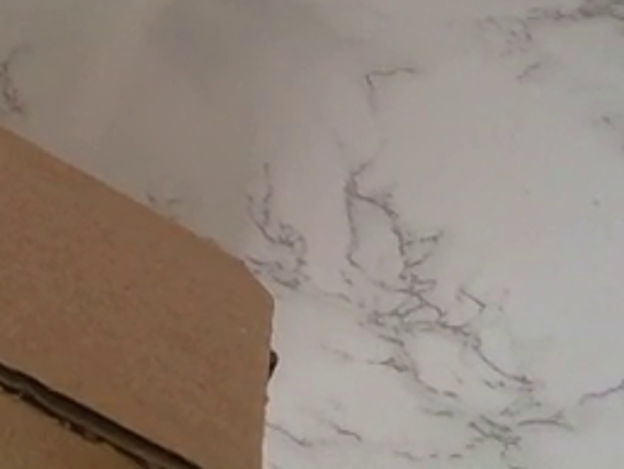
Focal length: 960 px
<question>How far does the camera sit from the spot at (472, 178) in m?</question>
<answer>0.271</answer>
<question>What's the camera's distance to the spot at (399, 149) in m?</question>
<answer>0.269</answer>
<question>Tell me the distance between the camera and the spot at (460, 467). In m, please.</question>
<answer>0.273</answer>
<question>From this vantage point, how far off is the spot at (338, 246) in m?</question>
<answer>0.268</answer>
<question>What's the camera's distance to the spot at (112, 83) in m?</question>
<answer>0.260</answer>
